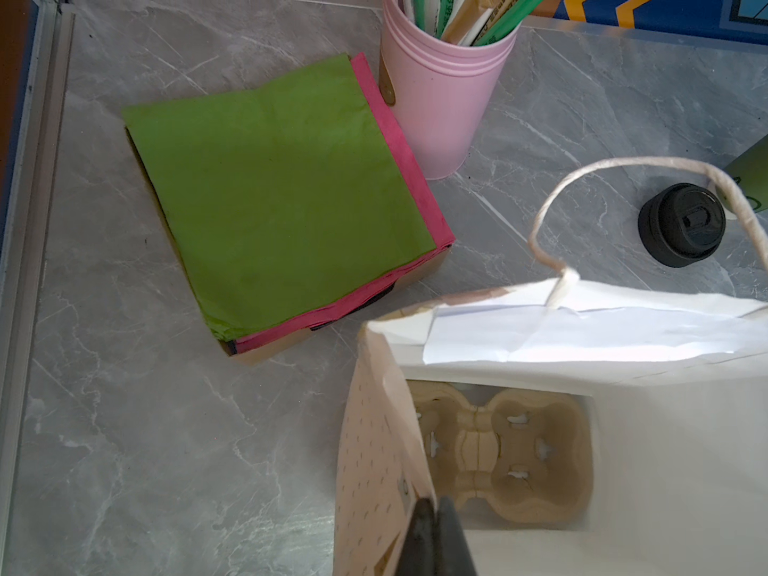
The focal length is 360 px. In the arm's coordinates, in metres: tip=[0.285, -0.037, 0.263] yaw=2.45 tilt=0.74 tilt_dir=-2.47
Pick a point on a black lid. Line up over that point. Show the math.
Black lid: at (683, 214)
Where the gripper would land: (382, 442)
Error right in the picture ~ 0.330 m
Error up in the picture ~ 0.225 m
Picture right, in the arm's axes = (cos(yaw), sin(yaw)) = (cos(2.45), sin(2.45)) = (-0.770, 0.638)
Picture up, in the arm's axes = (-sin(yaw), cos(yaw)) = (-0.638, -0.770)
Move = error right * picture right + error up * picture up = 0.330 * (-0.770, 0.638) + 0.225 * (-0.638, -0.770) = (-0.398, 0.037) m
Goal = tip + move = (0.285, -0.037) + (-0.398, 0.037) = (-0.113, 0.000) m
Distance to move = sqrt((-0.398)**2 + 0.037**2) = 0.400 m
Lined up to begin with (within 0.02 m)? 0.400 >= 0.02, so no
